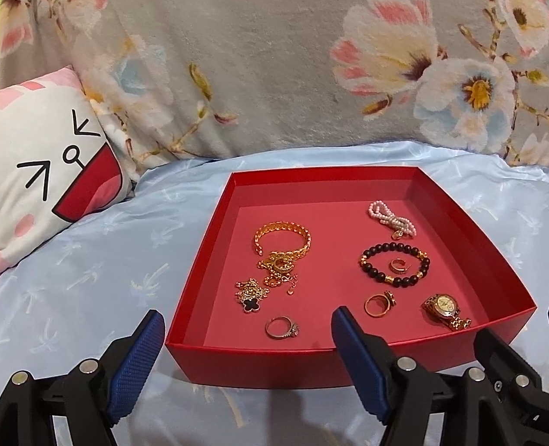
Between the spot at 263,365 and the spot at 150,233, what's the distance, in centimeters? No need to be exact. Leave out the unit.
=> 25
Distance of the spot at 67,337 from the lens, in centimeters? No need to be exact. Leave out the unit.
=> 17
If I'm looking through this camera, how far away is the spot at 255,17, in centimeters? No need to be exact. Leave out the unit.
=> 32
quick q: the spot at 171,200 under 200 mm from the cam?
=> No
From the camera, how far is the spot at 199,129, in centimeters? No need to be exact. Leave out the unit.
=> 46
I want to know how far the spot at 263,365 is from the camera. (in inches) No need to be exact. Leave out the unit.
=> 5
